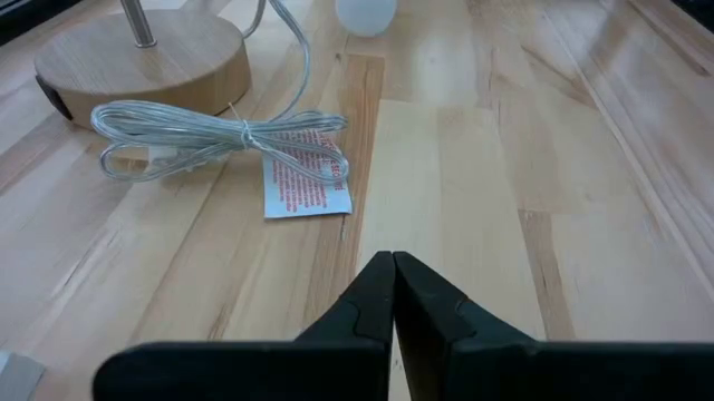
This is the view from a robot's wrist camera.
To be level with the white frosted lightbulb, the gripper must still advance 278 mm.
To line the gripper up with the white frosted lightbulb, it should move 16 mm left and 105 mm up.
